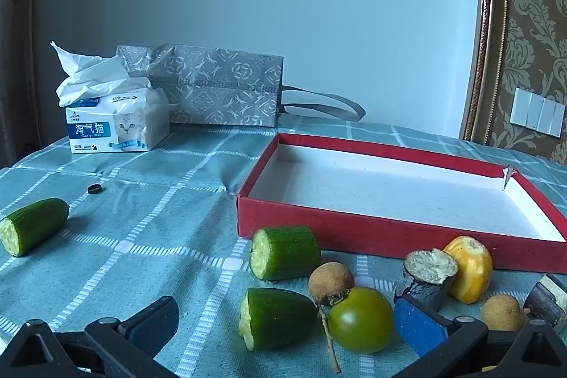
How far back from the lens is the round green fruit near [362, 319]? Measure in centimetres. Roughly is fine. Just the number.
16
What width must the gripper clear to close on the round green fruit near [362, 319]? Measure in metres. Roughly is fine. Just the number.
0.03
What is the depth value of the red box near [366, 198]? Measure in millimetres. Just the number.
330
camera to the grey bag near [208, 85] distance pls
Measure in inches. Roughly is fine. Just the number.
20
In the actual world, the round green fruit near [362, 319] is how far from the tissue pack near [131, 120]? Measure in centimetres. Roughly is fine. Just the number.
37
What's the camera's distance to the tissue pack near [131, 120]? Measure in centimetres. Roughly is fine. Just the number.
38
